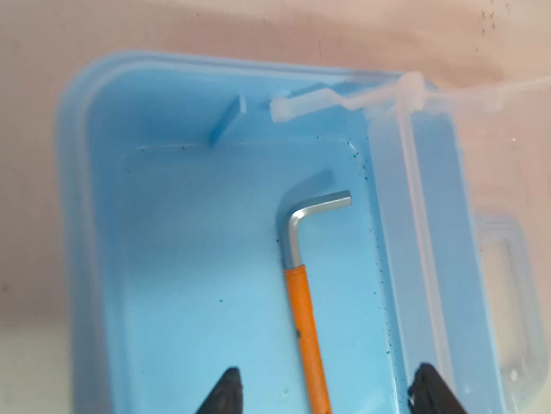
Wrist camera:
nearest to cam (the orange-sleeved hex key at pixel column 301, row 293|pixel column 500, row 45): the orange-sleeved hex key at pixel column 301, row 293
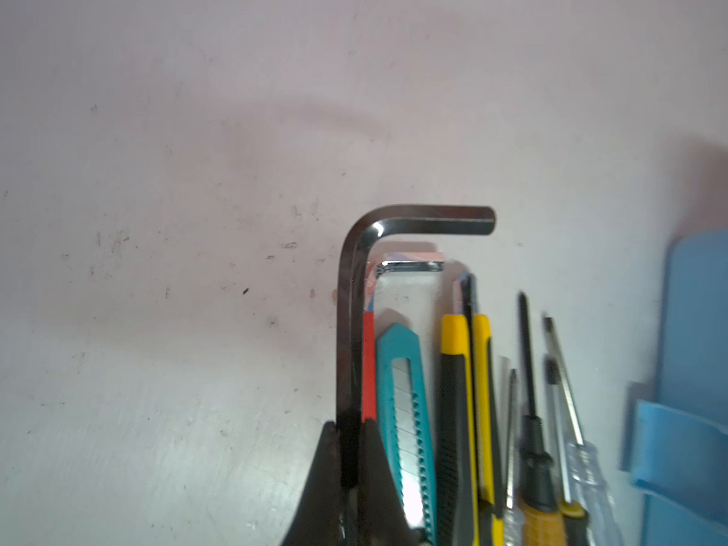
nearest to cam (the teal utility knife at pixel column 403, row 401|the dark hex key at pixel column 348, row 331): the dark hex key
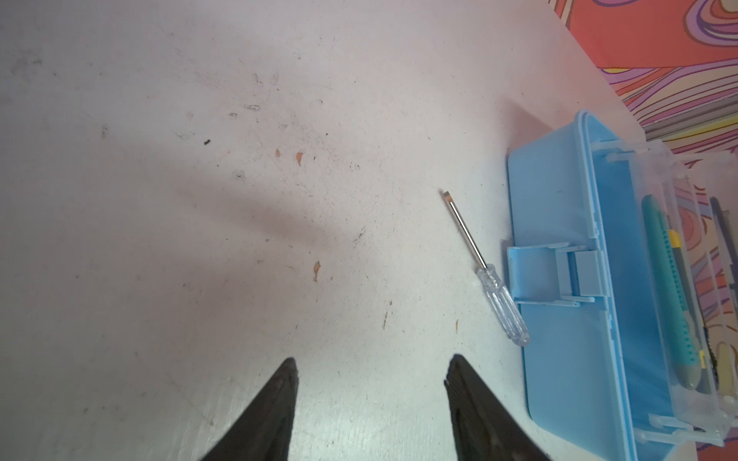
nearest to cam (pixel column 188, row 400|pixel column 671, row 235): pixel column 188, row 400
